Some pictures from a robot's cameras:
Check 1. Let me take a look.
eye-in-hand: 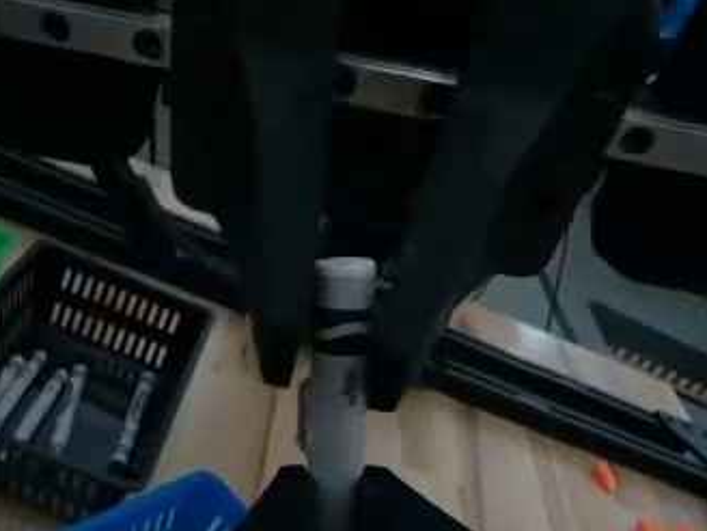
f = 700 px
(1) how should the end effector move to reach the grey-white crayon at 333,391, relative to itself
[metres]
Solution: 0.002 meters to the left, 0.020 meters up, 0.007 meters back
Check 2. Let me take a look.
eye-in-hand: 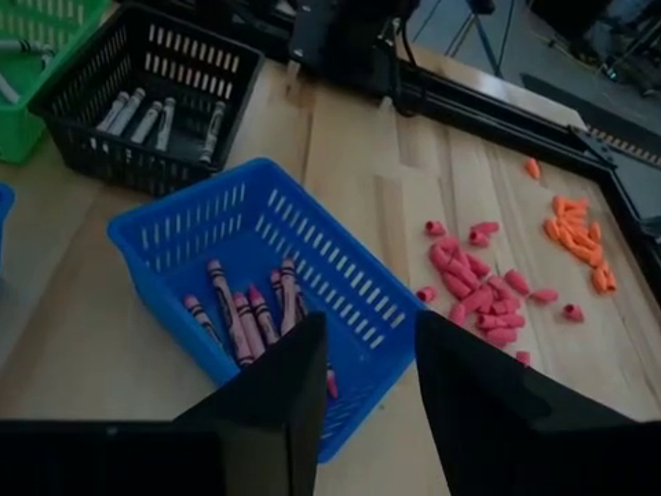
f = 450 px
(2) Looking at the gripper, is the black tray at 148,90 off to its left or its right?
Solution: Left
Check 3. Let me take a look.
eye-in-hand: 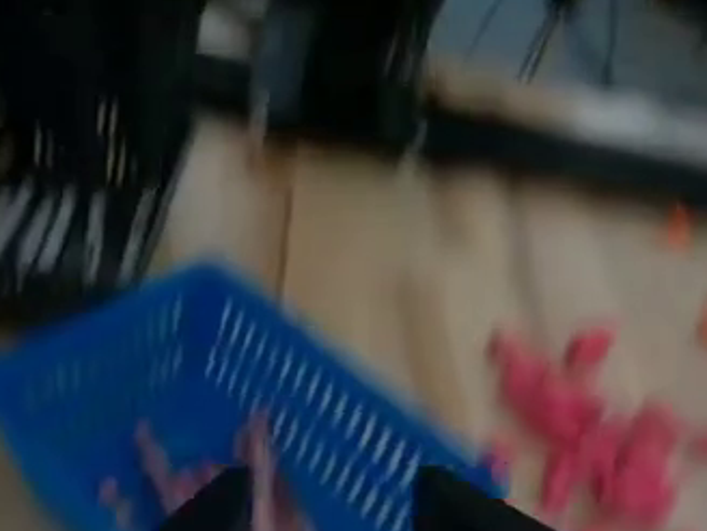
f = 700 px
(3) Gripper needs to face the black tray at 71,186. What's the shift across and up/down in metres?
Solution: 0.122 meters to the left, 0.016 meters up
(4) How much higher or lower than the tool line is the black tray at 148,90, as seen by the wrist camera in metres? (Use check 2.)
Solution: 0.051 meters up
